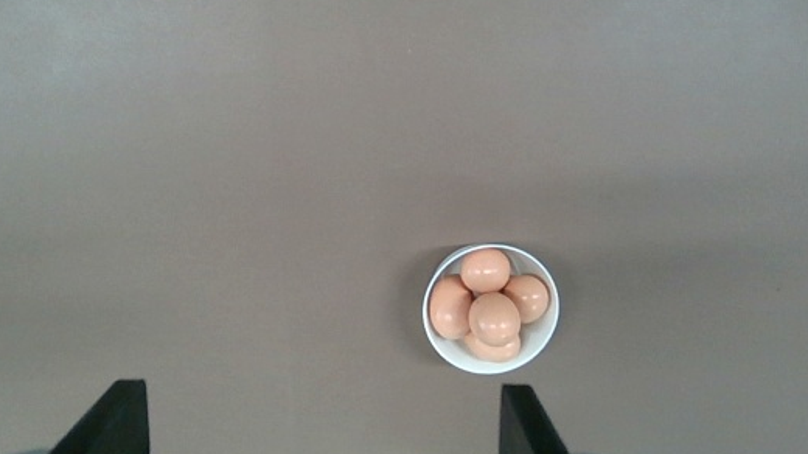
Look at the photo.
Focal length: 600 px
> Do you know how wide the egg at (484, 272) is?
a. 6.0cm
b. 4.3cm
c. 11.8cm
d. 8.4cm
b. 4.3cm
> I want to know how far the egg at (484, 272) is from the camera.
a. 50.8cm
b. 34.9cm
a. 50.8cm
